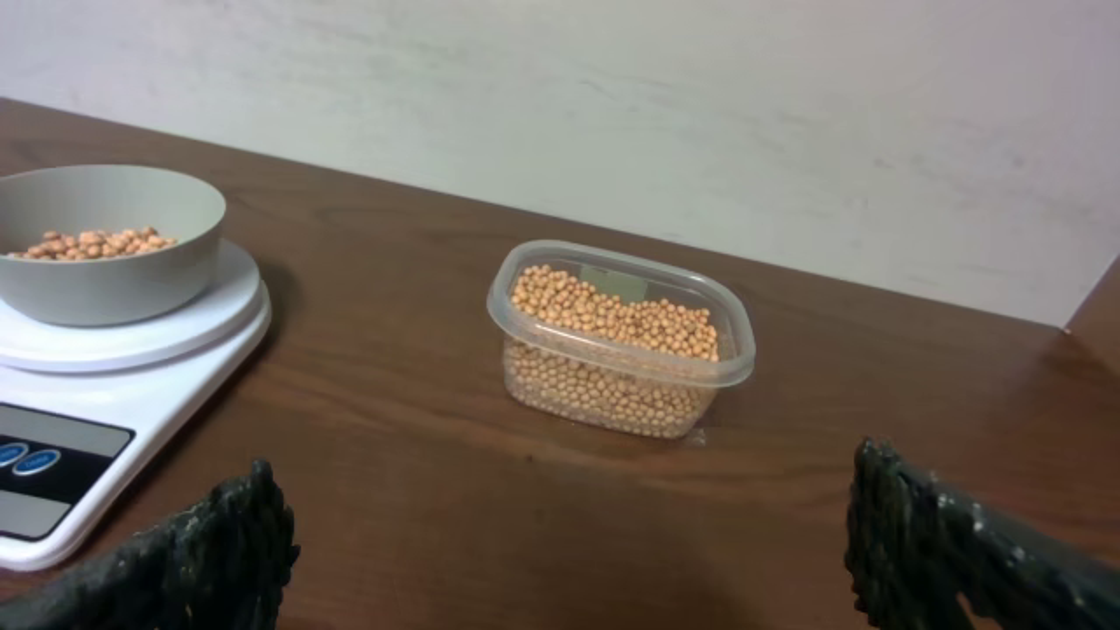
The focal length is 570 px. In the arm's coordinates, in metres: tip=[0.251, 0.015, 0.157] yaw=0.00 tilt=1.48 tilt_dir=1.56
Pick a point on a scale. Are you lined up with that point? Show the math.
Scale: pixel (107, 385)
Where the gripper would land, going straight down: below the image
Offset right in the image ≈ -0.204 m
Offset up in the image ≈ 0.158 m
Image right, in the arm's axes = (cos(yaw), sin(yaw)) = (cos(0.00), sin(0.00)) = (1.000, 0.000)
Image up, in the arm's axes = (-sin(yaw), cos(yaw)) = (0.000, 1.000)
Move = offset right × image right + offset up × image up = -0.204 × (1.000, 0.000) + 0.158 × (0.000, 1.000) = (-0.204, 0.158) m
Target = tip + move = (0.251, 0.015) + (-0.204, 0.158) = (0.047, 0.173) m
Length of the move = √((-0.204)² + 0.158²) = 0.258 m
Lined up (within 0.02 m)? 0.258 ≥ 0.02, so no
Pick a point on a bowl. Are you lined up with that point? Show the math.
Bowl: pixel (72, 200)
Where the gripper would land, going straight down: below the image
Offset right in the image ≈ -0.277 m
Offset up in the image ≈ 0.254 m
Image right, in the arm's axes = (cos(yaw), sin(yaw)) = (cos(0.00), sin(0.00)) = (1.000, 0.000)
Image up, in the arm's axes = (-sin(yaw), cos(yaw)) = (0.000, 1.000)
Move = offset right × image right + offset up × image up = -0.277 × (1.000, 0.000) + 0.254 × (0.000, 1.000) = (-0.277, 0.254) m
Target = tip + move = (0.251, 0.015) + (-0.277, 0.254) = (-0.026, 0.269) m
Length of the move = √((-0.277)² + 0.254²) = 0.376 m
Lined up (within 0.02 m)? 0.376 ≥ 0.02, so no
